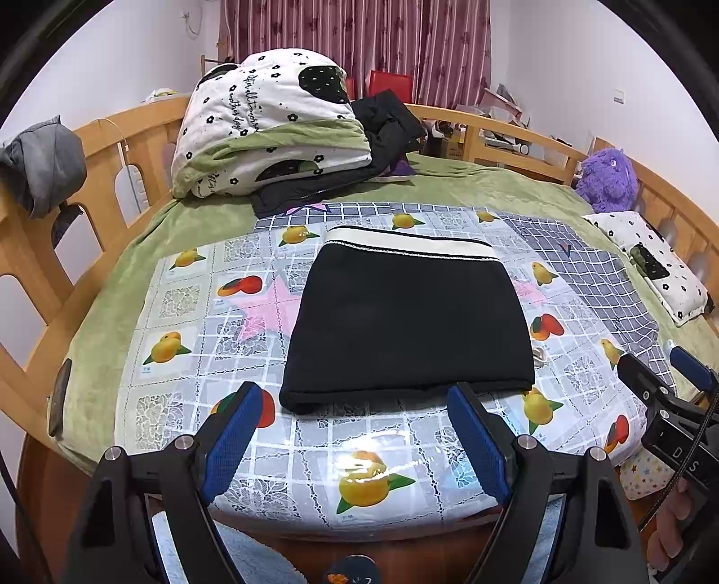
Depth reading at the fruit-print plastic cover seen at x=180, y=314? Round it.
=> Its depth is about 0.40 m.
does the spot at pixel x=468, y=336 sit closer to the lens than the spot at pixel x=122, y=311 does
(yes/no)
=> yes
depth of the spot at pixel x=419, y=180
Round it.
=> Somewhere near 0.86 m.
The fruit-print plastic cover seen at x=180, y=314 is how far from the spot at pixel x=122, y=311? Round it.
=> approx 0.15 m
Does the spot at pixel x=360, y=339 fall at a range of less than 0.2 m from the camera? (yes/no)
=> no
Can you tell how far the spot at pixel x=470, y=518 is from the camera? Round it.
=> Approximately 0.23 m.
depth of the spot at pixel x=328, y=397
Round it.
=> Approximately 0.29 m.
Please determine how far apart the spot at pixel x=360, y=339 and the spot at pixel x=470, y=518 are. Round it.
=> Somewhere around 0.26 m.
